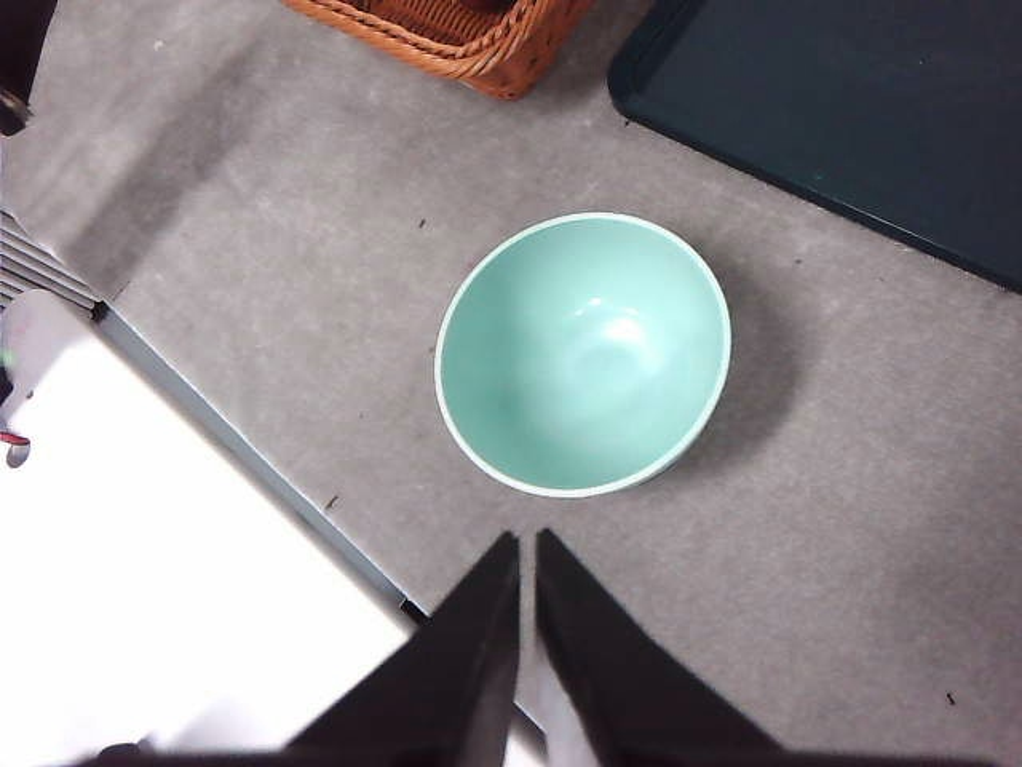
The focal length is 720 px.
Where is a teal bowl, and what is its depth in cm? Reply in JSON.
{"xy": [583, 353], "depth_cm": 33.9}
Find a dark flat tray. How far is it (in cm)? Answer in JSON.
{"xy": [847, 112], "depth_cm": 33.2}
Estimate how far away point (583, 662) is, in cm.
8.0
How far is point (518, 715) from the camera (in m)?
0.298
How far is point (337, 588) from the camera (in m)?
0.342
